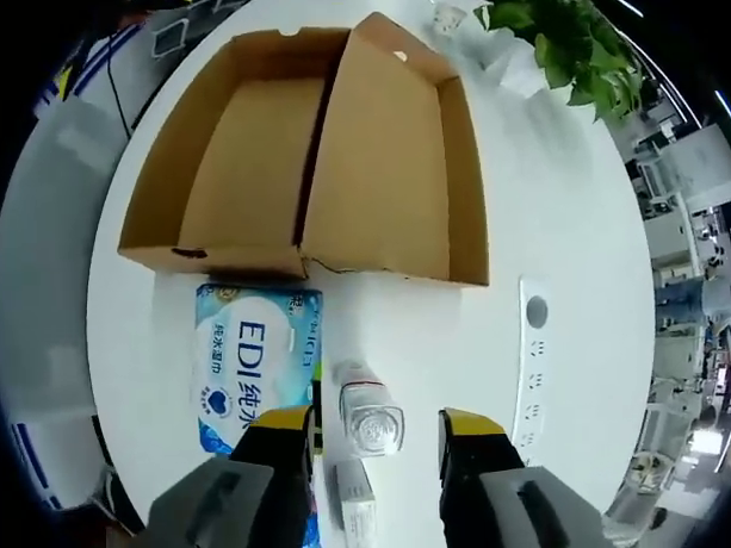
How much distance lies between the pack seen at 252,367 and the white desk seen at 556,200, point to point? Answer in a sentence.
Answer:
The pack seen at 252,367 and the white desk seen at 556,200 sit about 43.8 cm from each other.
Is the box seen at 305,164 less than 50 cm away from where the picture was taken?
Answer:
Yes.
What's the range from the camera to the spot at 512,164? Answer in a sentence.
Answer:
The distance between the lens and the spot at 512,164 is 29.1 cm.
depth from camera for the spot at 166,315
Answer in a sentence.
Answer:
Seen from the camera, the spot at 166,315 lies at a depth of 19.7 cm.
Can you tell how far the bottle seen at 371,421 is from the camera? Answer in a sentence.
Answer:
In this image, the depth of the bottle seen at 371,421 is roughly 10.4 cm.
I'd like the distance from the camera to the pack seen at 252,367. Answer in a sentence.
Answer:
The range from the camera to the pack seen at 252,367 is 14.4 cm.
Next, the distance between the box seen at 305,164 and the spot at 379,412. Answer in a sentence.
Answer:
The distance separating the box seen at 305,164 and the spot at 379,412 is roughly 23.6 cm.
